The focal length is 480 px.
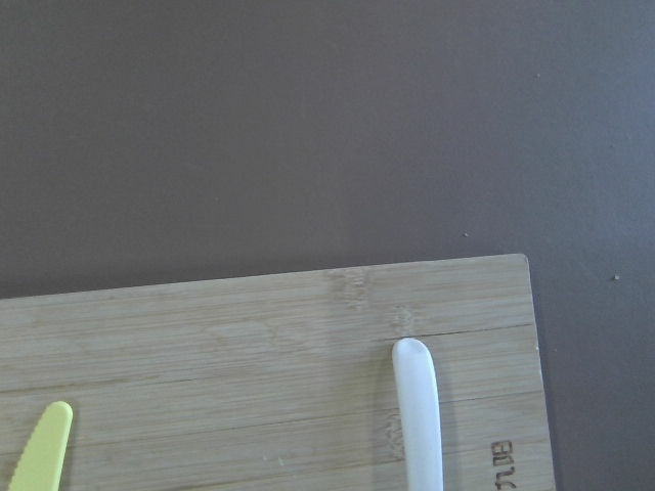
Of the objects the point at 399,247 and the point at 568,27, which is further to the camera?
the point at 568,27

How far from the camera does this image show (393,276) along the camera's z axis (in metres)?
0.22

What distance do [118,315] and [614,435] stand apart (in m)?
0.24

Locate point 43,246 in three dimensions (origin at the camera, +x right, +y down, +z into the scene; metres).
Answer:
(-0.130, -0.001, 0.217)

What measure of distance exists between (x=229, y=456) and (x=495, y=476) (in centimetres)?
11.9

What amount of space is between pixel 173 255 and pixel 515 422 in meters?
0.17

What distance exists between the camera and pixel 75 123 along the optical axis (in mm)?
224

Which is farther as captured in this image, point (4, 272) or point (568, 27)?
point (568, 27)

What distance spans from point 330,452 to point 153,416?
0.251 feet

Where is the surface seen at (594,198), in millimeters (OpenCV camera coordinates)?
(140, -26, 250)

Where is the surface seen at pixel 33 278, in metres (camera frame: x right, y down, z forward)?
(-0.133, 0.014, 0.215)

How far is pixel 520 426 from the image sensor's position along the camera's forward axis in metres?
0.22

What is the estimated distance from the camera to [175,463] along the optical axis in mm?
199

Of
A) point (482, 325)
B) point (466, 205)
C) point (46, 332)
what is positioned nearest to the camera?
point (46, 332)

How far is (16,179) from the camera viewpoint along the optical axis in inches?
8.59

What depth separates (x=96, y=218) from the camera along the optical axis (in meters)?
0.22

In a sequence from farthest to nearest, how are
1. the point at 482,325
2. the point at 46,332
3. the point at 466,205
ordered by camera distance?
1. the point at 466,205
2. the point at 482,325
3. the point at 46,332

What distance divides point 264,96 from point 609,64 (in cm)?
18.8

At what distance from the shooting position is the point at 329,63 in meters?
0.24

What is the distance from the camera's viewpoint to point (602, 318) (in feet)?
0.80

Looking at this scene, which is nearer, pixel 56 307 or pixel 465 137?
pixel 56 307

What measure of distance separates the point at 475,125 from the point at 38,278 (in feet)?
0.73

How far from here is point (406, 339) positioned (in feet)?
0.70
